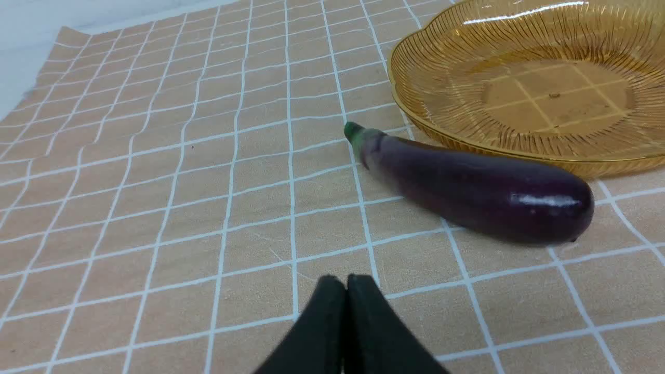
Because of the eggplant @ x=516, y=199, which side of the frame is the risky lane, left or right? right
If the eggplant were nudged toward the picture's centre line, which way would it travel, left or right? left
